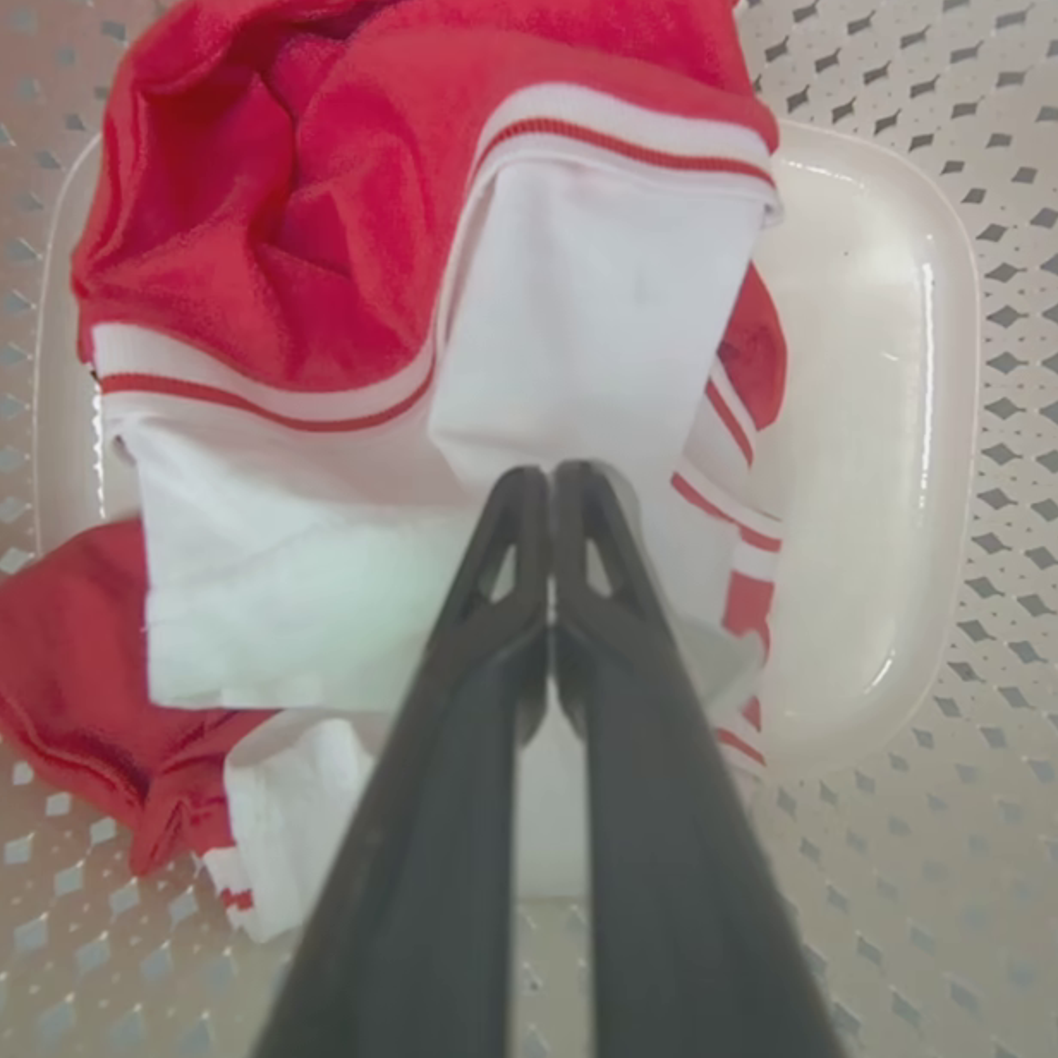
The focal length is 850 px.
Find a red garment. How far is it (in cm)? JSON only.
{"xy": [38, 644], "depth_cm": 19.4}
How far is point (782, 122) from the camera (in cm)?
22.6
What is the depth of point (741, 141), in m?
0.157
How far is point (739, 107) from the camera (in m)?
0.160
